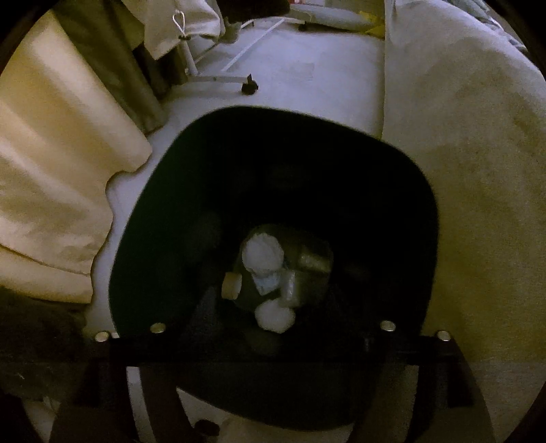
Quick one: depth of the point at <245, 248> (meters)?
About 0.361 meters.
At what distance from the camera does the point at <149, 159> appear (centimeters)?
Around 48.9 centimeters.
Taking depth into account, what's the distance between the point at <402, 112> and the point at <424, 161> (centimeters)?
approx 16.3 centimeters
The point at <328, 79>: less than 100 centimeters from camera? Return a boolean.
True
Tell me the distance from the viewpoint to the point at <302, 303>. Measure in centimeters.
Somewhere near 33.7 centimeters.
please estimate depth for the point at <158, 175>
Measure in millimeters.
I'd estimate 145 millimeters.
